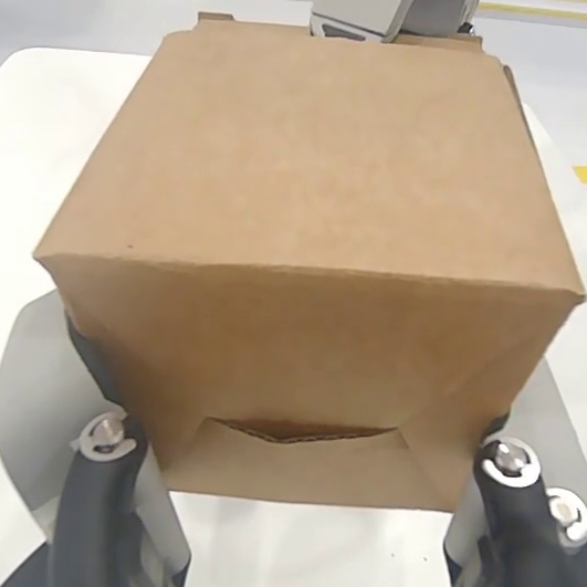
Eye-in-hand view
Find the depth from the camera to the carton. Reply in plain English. The carton is at a depth of 9 cm.
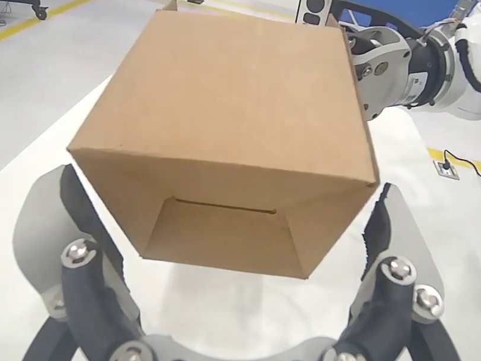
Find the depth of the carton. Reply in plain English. The carton is at a depth of 9 cm.
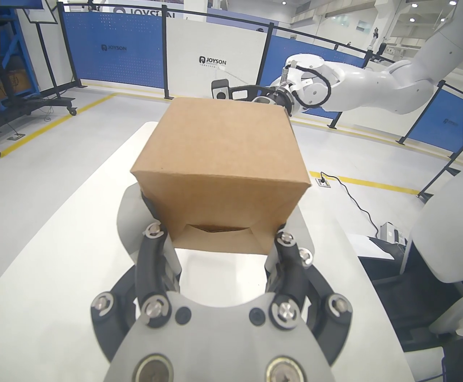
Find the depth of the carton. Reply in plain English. The carton is at a depth of 8 cm.
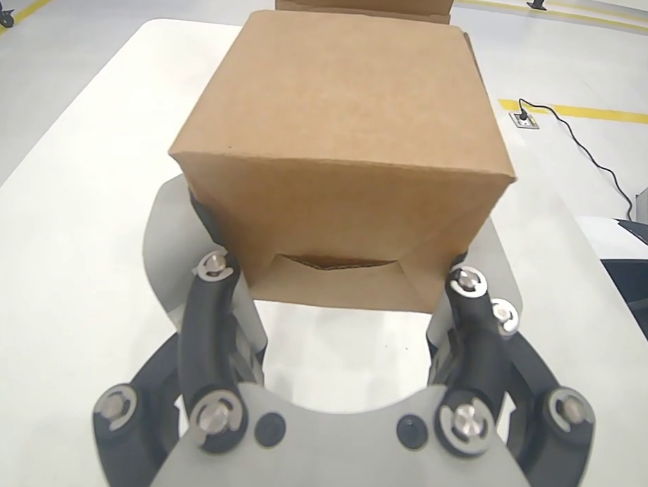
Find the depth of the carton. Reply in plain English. The carton is at a depth of 9 cm.
